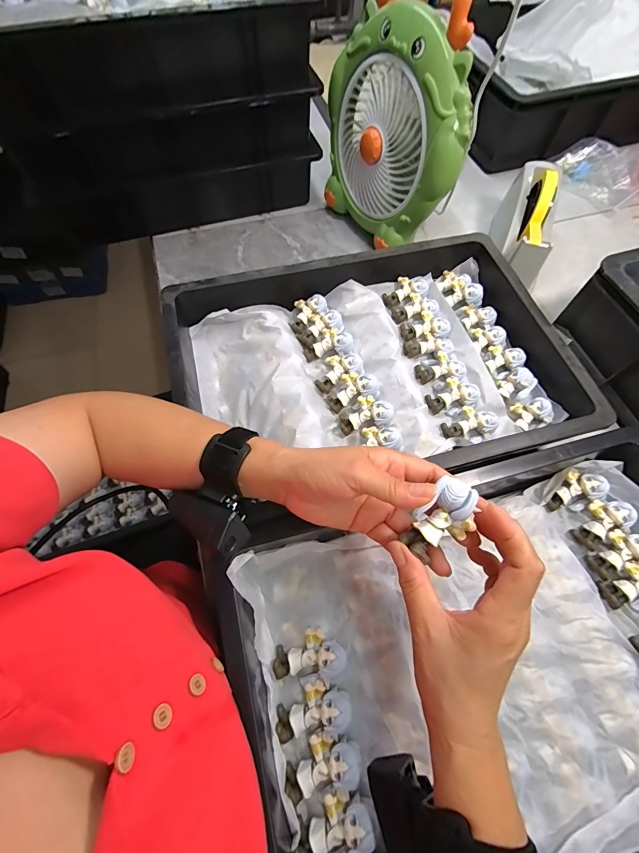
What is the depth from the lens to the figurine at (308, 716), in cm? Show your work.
Edges: (276, 711), (351, 711)
True size parallel to the image plane ~ 6.4 cm
Size in pixels = 351 - 276 = 75 px
Focal length ~ 360 px
Distance from the camera = focal length * true size / size in pixels = 360 * 6.4 / 75 = 30.7 cm
